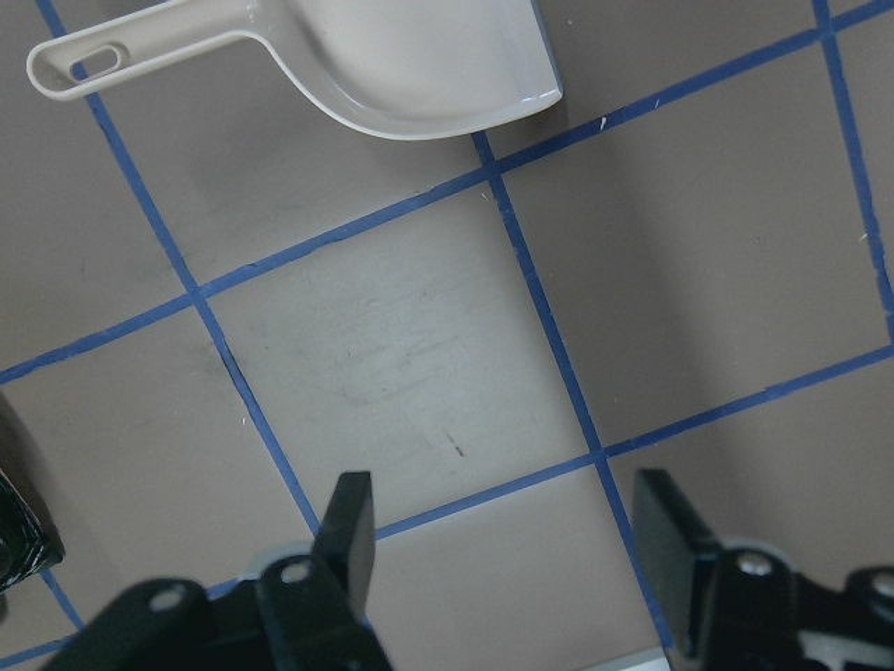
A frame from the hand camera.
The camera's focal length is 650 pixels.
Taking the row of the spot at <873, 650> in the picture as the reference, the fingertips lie above it.
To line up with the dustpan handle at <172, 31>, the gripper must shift left.
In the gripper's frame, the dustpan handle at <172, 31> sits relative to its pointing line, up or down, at 0.166m up.
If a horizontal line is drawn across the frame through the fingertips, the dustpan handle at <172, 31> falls above it.
